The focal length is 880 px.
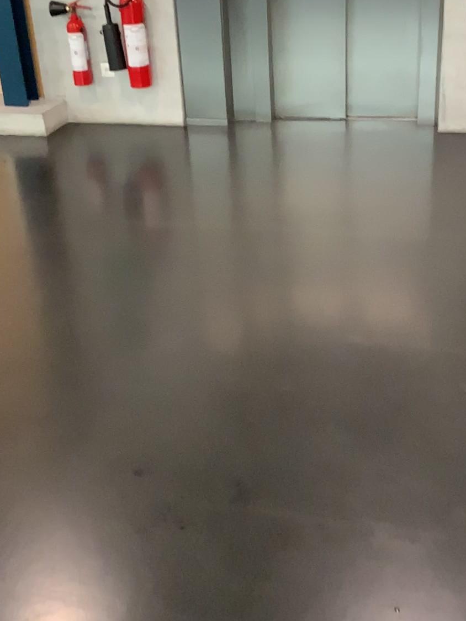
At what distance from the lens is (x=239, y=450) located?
2515mm

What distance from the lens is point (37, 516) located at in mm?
2321

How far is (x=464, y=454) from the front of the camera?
243 cm

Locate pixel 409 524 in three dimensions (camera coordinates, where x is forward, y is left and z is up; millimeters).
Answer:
(2203, -436, -526)

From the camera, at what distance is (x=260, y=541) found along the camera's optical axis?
2.19 metres

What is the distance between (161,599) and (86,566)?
0.22 metres

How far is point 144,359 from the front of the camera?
2.99 m

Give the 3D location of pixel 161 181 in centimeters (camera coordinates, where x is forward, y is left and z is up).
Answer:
(451, 37, 67)

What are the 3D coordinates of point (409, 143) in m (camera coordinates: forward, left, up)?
(4.88, -0.99, 0.94)

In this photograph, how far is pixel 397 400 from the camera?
267 cm

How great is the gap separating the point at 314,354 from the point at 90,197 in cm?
187

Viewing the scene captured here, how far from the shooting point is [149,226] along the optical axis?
3.99 m

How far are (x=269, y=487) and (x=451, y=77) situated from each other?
3.28 meters

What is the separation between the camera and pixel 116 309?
331 centimetres

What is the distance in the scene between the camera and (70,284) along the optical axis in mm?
3518
